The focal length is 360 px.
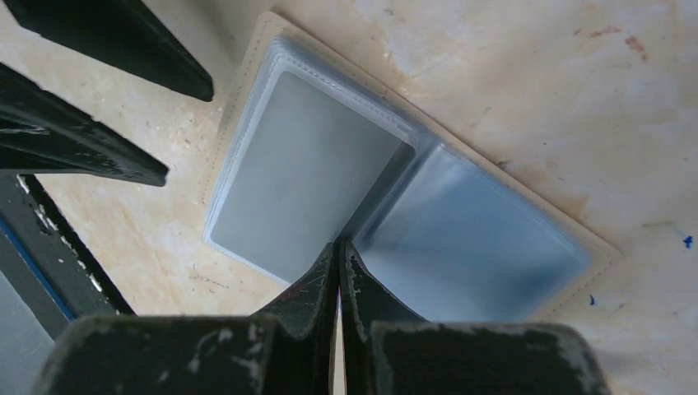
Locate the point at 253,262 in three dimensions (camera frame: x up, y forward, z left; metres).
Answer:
(-0.028, 0.162, 0.044)

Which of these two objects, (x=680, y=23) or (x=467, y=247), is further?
(x=467, y=247)

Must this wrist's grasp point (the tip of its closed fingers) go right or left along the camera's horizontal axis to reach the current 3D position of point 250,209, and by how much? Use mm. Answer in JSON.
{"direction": "left", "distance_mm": 37}

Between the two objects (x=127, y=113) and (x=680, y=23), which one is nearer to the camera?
(x=680, y=23)

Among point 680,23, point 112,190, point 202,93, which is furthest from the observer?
point 112,190

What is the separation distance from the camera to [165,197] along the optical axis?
0.680 feet

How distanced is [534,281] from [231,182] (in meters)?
0.123

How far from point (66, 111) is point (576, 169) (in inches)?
6.25

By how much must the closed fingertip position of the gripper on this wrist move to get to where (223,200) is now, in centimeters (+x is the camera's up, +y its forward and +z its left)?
(2.0, 0.1, 4.9)

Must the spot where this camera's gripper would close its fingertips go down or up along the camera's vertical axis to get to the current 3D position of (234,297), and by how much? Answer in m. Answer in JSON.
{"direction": "down", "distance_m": 0.037}

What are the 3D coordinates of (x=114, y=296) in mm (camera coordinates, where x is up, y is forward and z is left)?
(-74, 271, 181)

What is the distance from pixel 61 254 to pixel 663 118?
1.222ft

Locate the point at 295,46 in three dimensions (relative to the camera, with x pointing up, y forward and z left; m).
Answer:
(0.058, 0.134, 0.020)

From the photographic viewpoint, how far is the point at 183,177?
0.640 ft

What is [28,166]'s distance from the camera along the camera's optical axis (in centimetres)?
12.0

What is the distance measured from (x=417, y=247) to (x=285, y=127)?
6.8cm

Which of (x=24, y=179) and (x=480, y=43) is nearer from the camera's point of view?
(x=480, y=43)

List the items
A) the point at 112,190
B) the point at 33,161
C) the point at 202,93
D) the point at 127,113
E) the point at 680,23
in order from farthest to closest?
the point at 112,190, the point at 127,113, the point at 202,93, the point at 33,161, the point at 680,23

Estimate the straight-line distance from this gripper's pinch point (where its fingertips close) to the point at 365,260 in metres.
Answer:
0.012

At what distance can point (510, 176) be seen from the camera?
12.5 cm

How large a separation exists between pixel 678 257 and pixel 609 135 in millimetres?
46

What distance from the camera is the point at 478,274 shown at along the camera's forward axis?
136mm

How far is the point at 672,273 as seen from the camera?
0.115 m

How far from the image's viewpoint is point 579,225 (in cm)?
12.2

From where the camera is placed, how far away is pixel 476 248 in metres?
0.133

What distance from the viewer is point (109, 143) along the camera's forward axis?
0.364 ft

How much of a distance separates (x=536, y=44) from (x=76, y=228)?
12.11 inches
